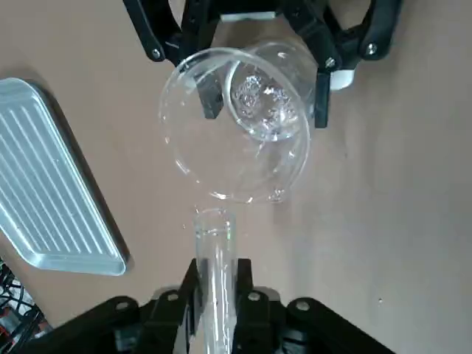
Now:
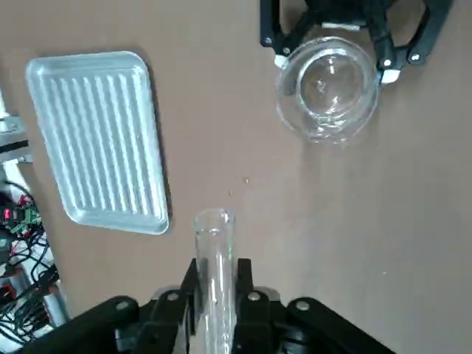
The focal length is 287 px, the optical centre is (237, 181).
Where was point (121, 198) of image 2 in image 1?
[72, 240]
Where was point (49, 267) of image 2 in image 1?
[31, 305]
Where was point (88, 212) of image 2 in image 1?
[46, 255]
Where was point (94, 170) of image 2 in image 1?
[35, 213]
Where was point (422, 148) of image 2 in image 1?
[413, 156]
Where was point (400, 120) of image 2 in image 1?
[375, 122]
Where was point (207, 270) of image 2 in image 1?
moved
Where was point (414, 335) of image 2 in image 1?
out of view
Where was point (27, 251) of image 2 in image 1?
[7, 293]
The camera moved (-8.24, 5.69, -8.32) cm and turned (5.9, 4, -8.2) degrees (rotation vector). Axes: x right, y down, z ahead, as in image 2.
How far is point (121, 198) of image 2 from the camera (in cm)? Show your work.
In image 1: (72, 240)
Lens distortion: small
With the camera's turn undone = (72, 240) rotated by (-5.9, -4, 8.2) degrees = (30, 247)
Shift in x = 30 - 121 = -91 px
Pixels from centre = 30 - 237 = -207 px
Depth = (focal length * move right - pixels from centre * move ahead) / shift = (287 * (-8.24) - (-207) * (-8.32)) / (-91) = (-2364.88 - 1722.24) / (-91) = -4087.12 / (-91) = 44.9 cm
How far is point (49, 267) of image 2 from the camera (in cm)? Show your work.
In image 1: (31, 305)
Lens distortion: small
With the camera's turn undone = (31, 305) rotated by (-5.9, -4, 8.2) degrees = (-32, 314)
Shift in x = -32 - 49 = -81 px
Pixels from centre = -32 - 237 = -269 px
Depth = (focal length * move right - pixels from centre * move ahead) / shift = (287 * (-8.24) - (-269) * (-8.32)) / (-81) = (-2364.88 - 2238.08) / (-81) = -4602.96 / (-81) = 56.8 cm
